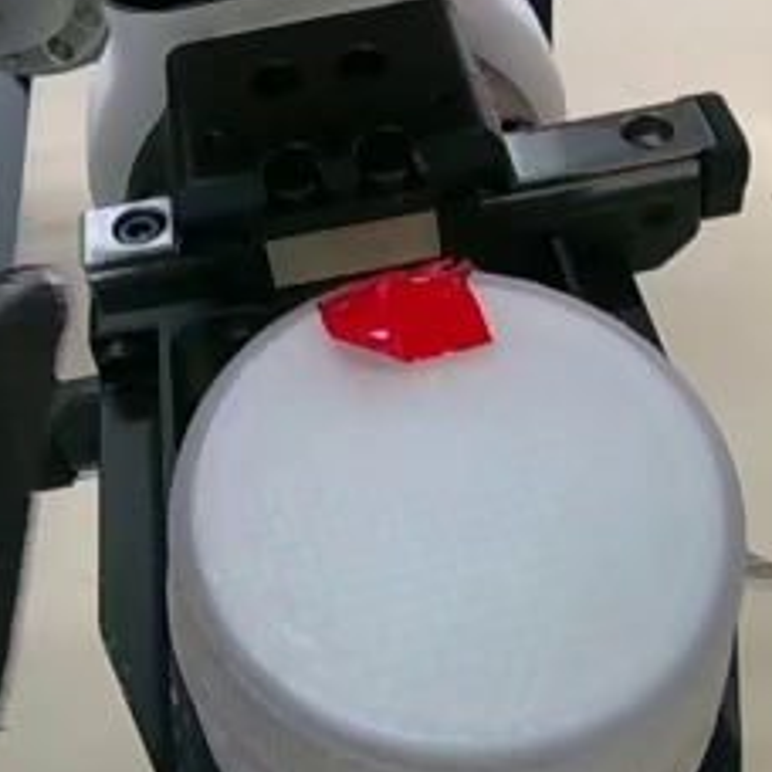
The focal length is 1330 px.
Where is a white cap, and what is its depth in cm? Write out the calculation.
Location: (458, 570)
Edge pixels: (170, 594), (739, 594)
Size in the image = 739 - 170 = 569 px
True size ≈ 3.8 cm
Distance from the camera = focal length * true size / size in the image = 1330 * 3.8 / 569 = 8.9 cm
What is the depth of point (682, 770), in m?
0.091
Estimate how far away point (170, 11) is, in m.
0.144
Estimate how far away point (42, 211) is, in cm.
38.8
